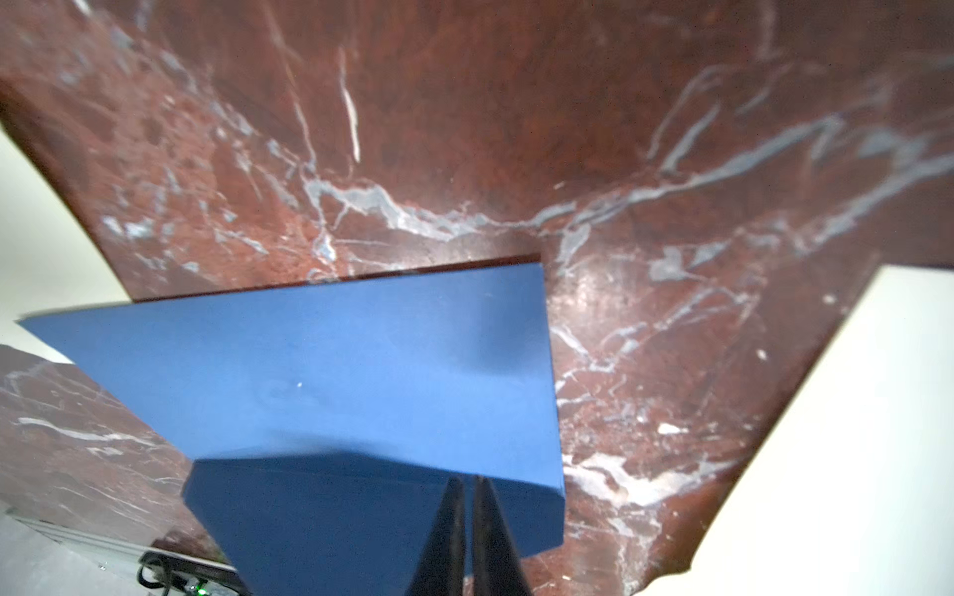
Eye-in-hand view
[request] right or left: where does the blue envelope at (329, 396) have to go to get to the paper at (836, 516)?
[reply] right
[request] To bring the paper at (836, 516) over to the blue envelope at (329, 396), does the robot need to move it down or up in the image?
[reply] up
